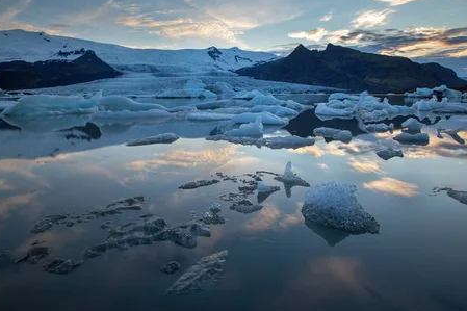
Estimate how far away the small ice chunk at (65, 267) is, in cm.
280.1
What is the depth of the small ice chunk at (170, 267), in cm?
277.7
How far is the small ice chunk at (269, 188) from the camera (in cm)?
484.8
